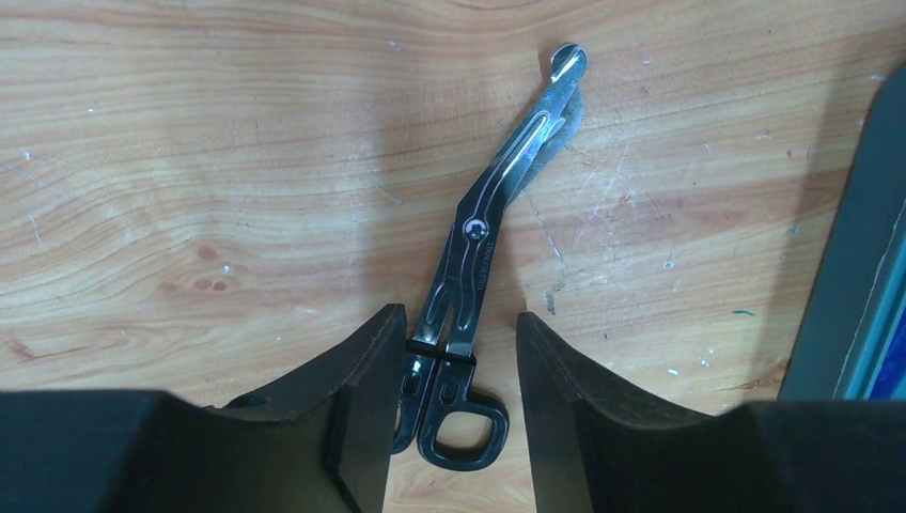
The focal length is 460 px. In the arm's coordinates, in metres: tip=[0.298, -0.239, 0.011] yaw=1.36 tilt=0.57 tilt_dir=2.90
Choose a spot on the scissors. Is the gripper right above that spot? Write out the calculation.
Scissors: at (438, 394)
Where the gripper would land: (458, 318)
Gap right in the picture ~ -0.006 m
Gap up in the picture ~ -0.028 m
Picture right, in the arm's axes = (cos(yaw), sin(yaw)) = (cos(1.36), sin(1.36)) = (0.209, 0.978)
Picture up, in the arm's axes = (-sin(yaw), cos(yaw)) = (-0.978, 0.209)
Move = gap right * picture right + gap up * picture up = -0.006 * (0.209, 0.978) + (-0.028) * (-0.978, 0.209) = (0.026, -0.012) m
Target = tip + move = (0.298, -0.239) + (0.026, -0.012) = (0.324, -0.251) m
Distance to move = sqrt(0.026**2 + (-0.012)**2) = 0.029 m
Lined up (within 0.02 m)? 0.029 >= 0.02, so no
